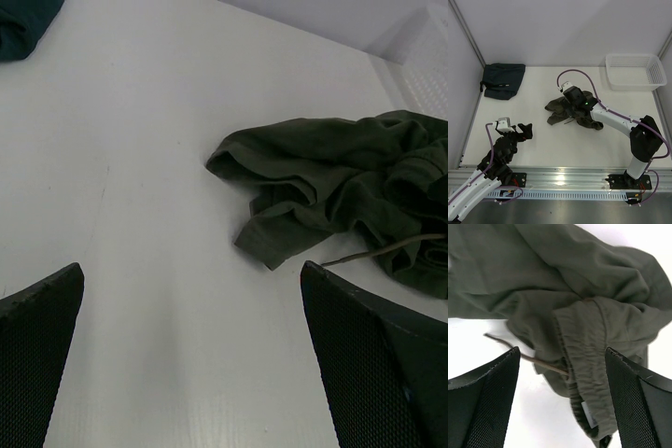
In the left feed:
Query: Under 400 millimeters from my fingertips to the shorts at (331, 182)?
Result: yes
